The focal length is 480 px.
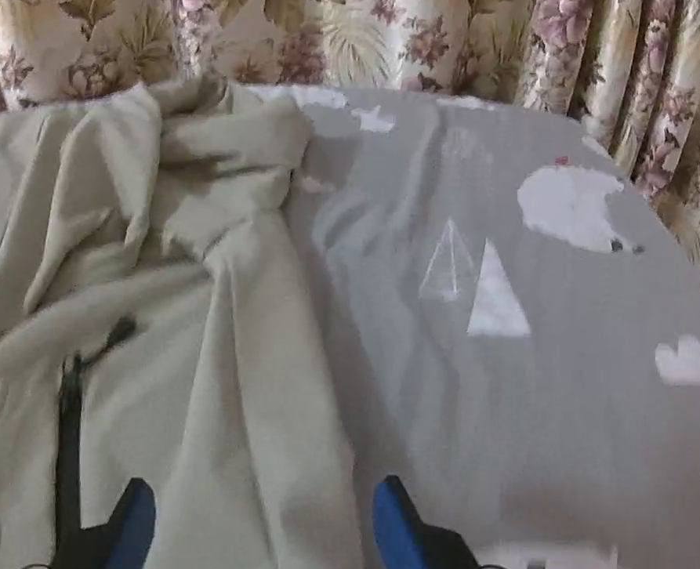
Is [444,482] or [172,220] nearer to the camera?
[444,482]

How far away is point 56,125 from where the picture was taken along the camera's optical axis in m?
0.288

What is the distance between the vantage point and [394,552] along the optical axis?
0.310 feet

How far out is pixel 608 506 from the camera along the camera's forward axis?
0.175 metres

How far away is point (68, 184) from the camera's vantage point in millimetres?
247

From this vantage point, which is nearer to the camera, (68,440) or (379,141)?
(68,440)

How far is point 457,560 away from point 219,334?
14.4 cm

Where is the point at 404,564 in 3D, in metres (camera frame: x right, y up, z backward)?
(0.013, -0.057, -0.087)

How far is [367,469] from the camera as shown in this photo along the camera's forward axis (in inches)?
7.18

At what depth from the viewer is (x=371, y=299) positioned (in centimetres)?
25.5

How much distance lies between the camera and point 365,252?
0.933 feet

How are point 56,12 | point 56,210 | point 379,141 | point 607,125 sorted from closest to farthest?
1. point 56,210
2. point 379,141
3. point 56,12
4. point 607,125

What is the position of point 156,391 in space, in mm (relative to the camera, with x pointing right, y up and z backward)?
(-80, -44, -185)

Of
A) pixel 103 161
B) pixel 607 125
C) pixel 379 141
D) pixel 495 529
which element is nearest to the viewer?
pixel 495 529

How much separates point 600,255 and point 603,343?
3.54 inches

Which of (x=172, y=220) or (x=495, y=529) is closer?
(x=495, y=529)

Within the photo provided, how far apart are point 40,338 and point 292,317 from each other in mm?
119

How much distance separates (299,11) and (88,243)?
0.467m

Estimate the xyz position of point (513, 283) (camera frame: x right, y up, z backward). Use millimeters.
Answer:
(98, 3, -276)

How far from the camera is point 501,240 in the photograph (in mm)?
308

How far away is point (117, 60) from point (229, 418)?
0.607 metres

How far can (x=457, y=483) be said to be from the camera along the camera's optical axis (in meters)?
0.181

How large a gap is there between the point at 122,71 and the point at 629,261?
0.646m
